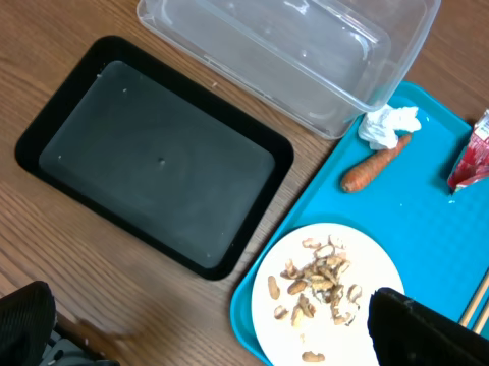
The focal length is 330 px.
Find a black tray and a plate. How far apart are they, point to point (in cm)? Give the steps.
Black tray: pixel (136, 141), depth ≈ 39.9 cm
Plate: pixel (344, 342), depth ≈ 38.3 cm
Difference in the image plane ≈ 34.1 cm
Depth difference = 39.9 - 38.3 = 1.6 cm
Total distance = √(difference in the image plane² + depth difference²) = √(34.1² + 1.6²) = 34.1 cm
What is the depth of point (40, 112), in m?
0.365
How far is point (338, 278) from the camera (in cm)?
38.8
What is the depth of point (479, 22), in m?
0.502
